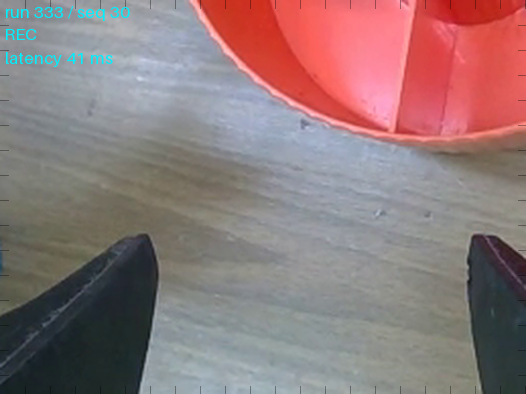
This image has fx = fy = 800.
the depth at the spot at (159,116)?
32.1 cm
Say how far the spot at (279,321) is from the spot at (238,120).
7.8 cm
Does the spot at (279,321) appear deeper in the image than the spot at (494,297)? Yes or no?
yes
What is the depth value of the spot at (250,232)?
30.6 cm
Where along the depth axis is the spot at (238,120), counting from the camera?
30.8 cm
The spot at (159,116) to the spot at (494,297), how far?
22.1 cm
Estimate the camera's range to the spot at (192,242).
31.5 cm
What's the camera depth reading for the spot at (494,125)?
25.0 cm
